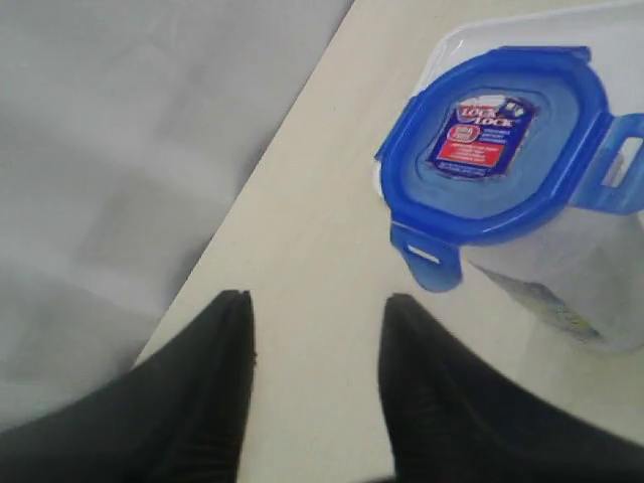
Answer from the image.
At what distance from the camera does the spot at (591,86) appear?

I'd estimate 17.1cm.

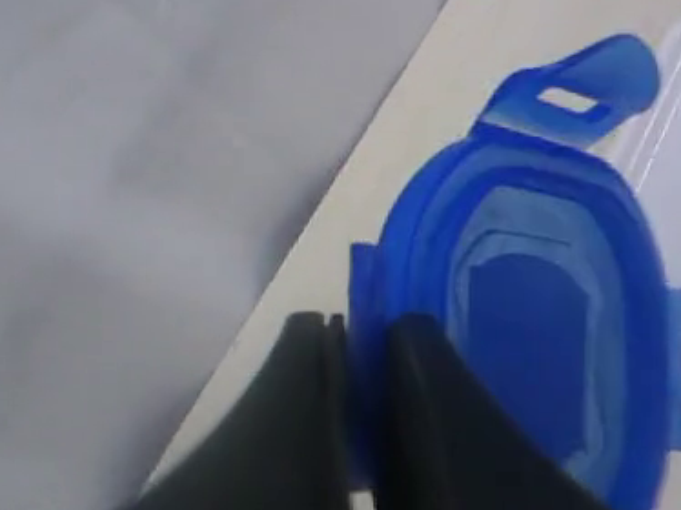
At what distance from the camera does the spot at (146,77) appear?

I'd estimate 52.5cm.

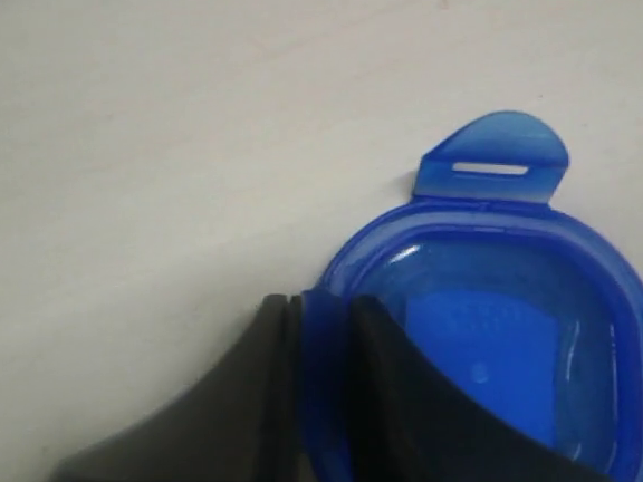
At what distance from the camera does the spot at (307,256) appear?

I'd estimate 13.3cm.

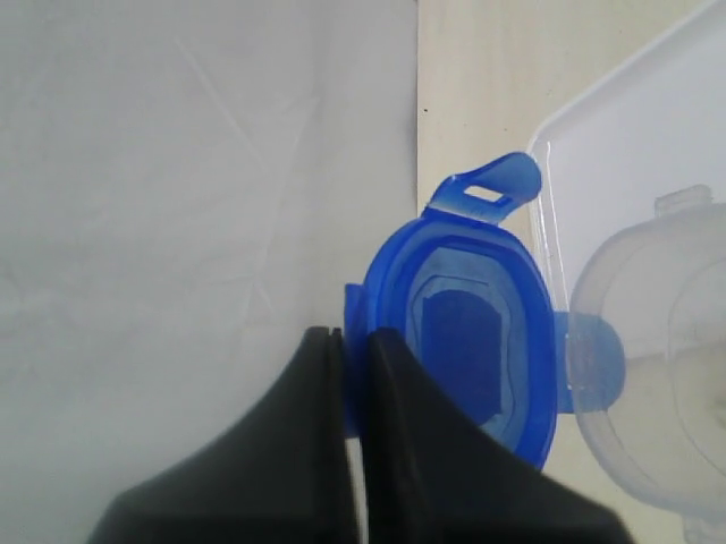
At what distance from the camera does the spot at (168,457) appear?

I'd estimate 50.4cm.

